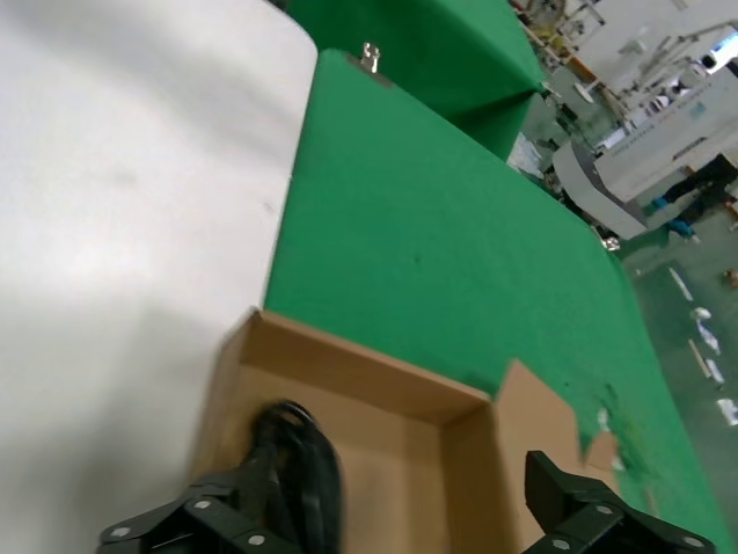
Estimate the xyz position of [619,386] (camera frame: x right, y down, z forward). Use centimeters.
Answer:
(30.7, 13.5, 55.0)

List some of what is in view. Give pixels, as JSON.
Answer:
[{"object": "cable", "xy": [294, 463]}]

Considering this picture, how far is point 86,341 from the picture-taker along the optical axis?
0.228 metres

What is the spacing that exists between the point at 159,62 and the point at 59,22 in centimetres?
6.9

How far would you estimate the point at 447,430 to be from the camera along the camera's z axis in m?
0.331

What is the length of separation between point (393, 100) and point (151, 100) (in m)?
0.318

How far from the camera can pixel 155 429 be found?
0.225 m

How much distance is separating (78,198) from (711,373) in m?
3.821

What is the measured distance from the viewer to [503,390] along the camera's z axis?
0.324m

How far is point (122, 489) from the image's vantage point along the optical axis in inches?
8.01

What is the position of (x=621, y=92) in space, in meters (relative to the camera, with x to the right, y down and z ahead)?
(3.393, -2.484, 6.031)

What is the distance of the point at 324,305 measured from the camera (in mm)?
338

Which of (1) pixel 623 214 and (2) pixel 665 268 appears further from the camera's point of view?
(2) pixel 665 268

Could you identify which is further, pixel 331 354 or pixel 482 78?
pixel 482 78

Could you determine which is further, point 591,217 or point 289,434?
point 591,217

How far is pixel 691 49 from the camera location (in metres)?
5.478

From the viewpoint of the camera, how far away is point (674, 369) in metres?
2.779

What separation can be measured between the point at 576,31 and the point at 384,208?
6193 mm
